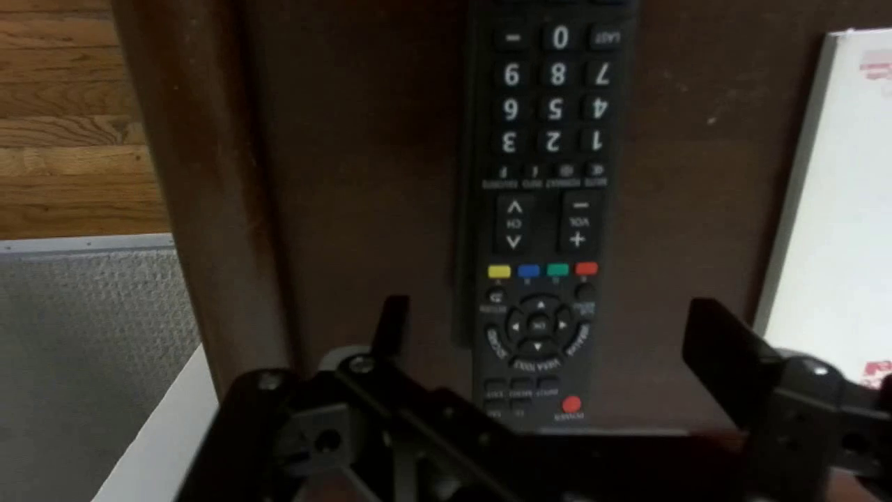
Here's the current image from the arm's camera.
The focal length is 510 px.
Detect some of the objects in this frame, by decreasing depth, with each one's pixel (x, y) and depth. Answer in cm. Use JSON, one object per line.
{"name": "white book", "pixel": [827, 292], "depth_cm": 24.2}
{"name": "black remote control", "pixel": [546, 89], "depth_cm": 16.6}

